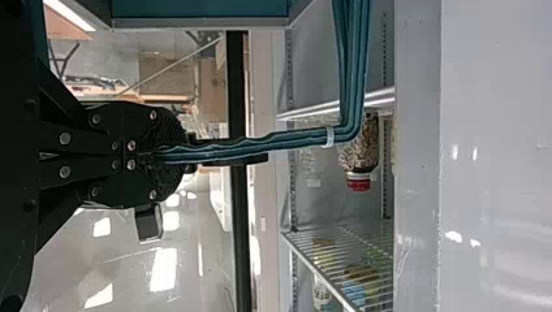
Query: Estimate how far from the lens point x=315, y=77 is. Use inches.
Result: It's about 21.6 in away.
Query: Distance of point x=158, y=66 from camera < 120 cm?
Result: Yes
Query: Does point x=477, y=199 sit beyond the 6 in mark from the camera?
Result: Yes
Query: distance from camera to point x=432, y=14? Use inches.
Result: Point x=432, y=14 sits about 7.4 in away.
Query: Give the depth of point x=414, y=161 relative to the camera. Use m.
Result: Approximately 0.202 m.
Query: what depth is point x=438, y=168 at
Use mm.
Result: I'd say 190 mm.
